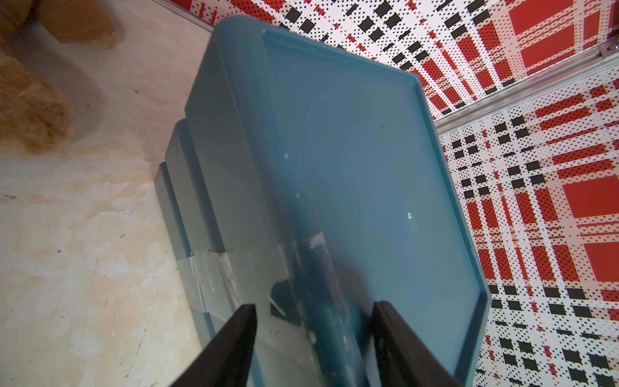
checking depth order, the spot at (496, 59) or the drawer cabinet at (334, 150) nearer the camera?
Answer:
the drawer cabinet at (334, 150)
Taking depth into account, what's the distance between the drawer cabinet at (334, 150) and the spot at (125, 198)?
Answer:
~23.3 centimetres
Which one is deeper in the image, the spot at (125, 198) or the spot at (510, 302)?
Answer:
the spot at (510, 302)
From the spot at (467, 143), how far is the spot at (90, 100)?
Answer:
~77.6 centimetres
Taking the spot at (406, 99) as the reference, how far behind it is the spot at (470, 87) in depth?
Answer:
~35.7 centimetres
